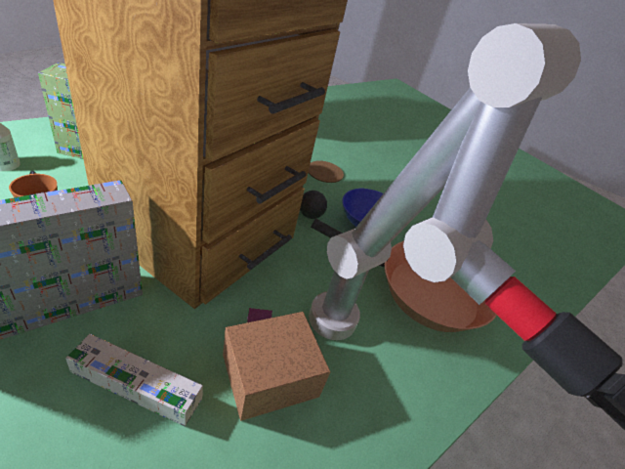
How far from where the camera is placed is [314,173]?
3.608 ft

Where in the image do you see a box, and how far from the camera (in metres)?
(273, 364), 0.568 metres

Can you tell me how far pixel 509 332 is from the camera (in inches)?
31.84

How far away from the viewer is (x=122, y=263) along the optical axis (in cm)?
63.0

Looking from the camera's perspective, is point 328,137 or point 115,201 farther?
point 328,137

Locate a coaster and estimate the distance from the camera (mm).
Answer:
[325,171], 1119 mm

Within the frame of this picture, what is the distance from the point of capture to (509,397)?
1.753 meters

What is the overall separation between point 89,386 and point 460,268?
522 mm

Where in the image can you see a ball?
[313, 204]

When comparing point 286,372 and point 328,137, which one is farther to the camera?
point 328,137

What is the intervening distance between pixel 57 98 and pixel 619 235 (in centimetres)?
150.7

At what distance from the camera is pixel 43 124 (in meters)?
1.022

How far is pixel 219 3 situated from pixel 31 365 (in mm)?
544

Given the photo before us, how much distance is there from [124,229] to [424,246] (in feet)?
1.392

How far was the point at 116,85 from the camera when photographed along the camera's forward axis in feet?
1.750

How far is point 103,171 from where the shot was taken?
0.663m

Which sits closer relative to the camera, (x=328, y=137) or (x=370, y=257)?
(x=370, y=257)

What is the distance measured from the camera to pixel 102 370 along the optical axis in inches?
21.66

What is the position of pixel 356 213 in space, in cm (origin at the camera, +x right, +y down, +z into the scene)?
(11.0, -5.2, 100.0)

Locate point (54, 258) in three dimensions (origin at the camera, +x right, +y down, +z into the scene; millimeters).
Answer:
(-355, 33, 556)
